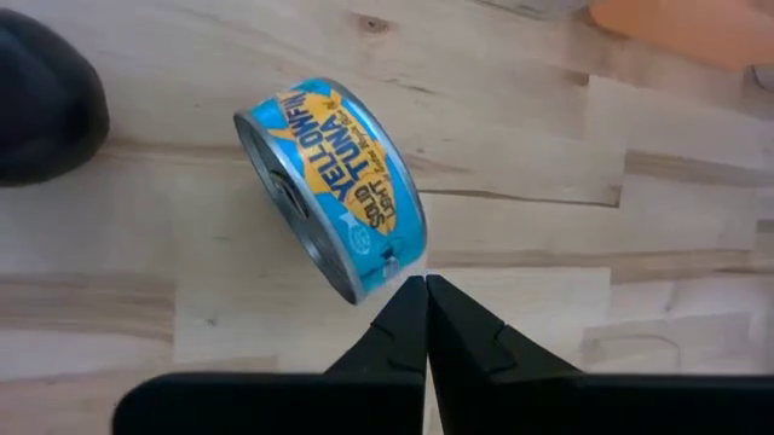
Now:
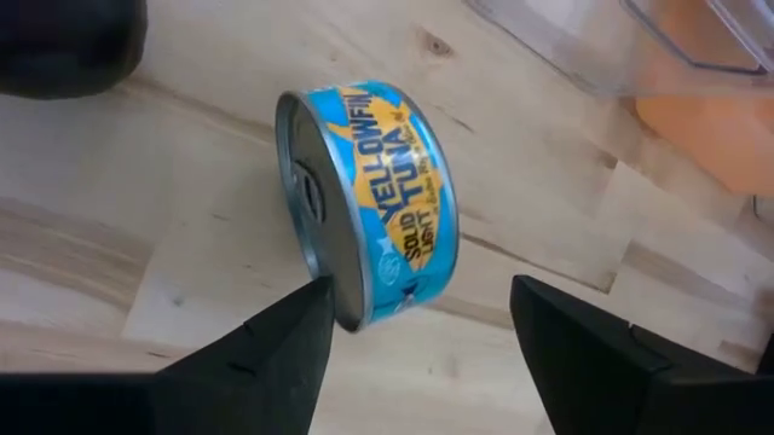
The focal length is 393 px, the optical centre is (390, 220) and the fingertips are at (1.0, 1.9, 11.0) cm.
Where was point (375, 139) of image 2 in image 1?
[314, 131]
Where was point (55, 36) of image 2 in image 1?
[29, 128]
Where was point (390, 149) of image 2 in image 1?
[329, 136]
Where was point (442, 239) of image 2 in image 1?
[400, 201]
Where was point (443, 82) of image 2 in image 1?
[390, 56]
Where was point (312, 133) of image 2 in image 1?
[262, 142]
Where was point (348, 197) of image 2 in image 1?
[302, 188]
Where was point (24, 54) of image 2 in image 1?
[11, 150]
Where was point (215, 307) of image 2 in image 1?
[248, 318]
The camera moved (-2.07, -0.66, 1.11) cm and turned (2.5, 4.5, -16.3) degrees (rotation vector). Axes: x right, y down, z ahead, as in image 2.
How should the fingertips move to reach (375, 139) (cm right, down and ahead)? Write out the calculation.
In image 1: (314, 131)
Lens distortion: small
With the camera's turn undone = (314, 131) rotated by (-2.5, -4.5, 16.3) degrees = (309, 125)
Parallax in x = 309 − 375 = -66 px
Pixels from centre = 309 − 390 = -81 px
Depth = (focal length × move right − pixels from centre × move ahead) ÷ parallax = (393 × (-2.07) − (-81) × 1.11) ÷ (-66) = (-813.51 − (-89.91)) ÷ (-66) = -723.6 ÷ (-66) = 11.0 cm
Right of the camera = (x − centre x) × depth ÷ focal length = (375 − 390) × 11.0 ÷ 393 = -0.4 cm
Down from the camera = (y − centre y) × depth ÷ focal length = (139 − 220) × 11.0 ÷ 393 = -2.3 cm
From the fingertips = (right, down, depth) − fingertips = (-0.4, -2.3, 11.0) − (1.0, 1.9, 11.0) = (-1.4, -4.2, 0.0) cm
Would closing now pinch that exact spot? no
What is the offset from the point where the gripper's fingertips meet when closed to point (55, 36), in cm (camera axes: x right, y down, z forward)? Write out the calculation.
In image 1: (29, 128)
Lens distortion: small
With the camera's turn undone = (29, 128) rotated by (-2.5, -4.5, 16.3) degrees = (16, 32)
Parallax in x = 16 − 55 = -39 px
Pixels from centre = 16 − 390 = -374 px
Depth = (focal length × move right − pixels from centre × move ahead) ÷ parallax = (393 × (-2.07) − (-374) × 1.11) ÷ (-39) = (-813.51 − (-415.14)) ÷ (-39) = -398.37 ÷ (-39) = 10.2 cm
Right of the camera = (x − centre x) × depth ÷ focal length = (55 − 390) × 10.2 ÷ 393 = -8.7 cm
Down from the camera = (y − centre y) × depth ÷ focal length = (36 − 220) × 10.2 ÷ 393 = -4.8 cm
From the fingertips = (right, down, depth) − fingertips = (-8.7, -4.8, 10.2) − (1.0, 1.9, 11.0) = (-9.7, -6.7, -0.8) cm
Would closing now pinch that exact spot? no
